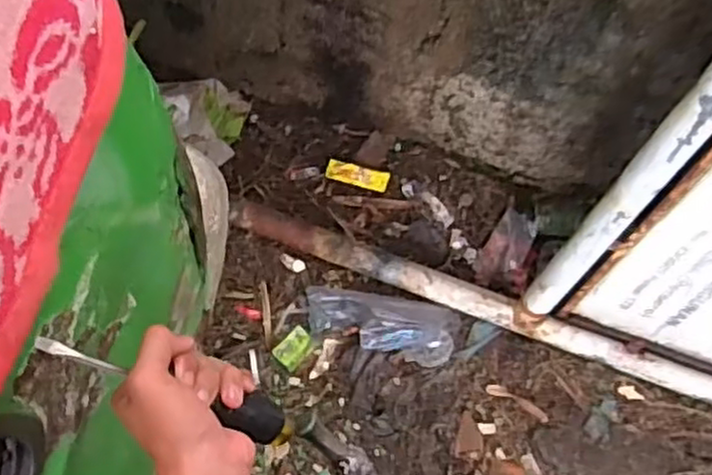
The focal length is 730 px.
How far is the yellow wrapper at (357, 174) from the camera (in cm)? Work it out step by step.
Edges: (325, 168), (389, 184)
Real size ≈ 13.4 cm
Size in pixels = √((389 − 325)² + (184 − 168)²) = 66 px
Depth = focal length × real size / size in pixels = 730 × 13.4 / 66 = 148.2 cm
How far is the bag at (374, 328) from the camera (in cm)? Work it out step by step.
Edges: (306, 302), (458, 345)
Real size ≈ 31.3 cm
Size in pixels = √((458 − 306)² + (345 − 302)²) = 158 px
Depth = focal length × real size / size in pixels = 730 × 31.3 / 158 = 144.6 cm
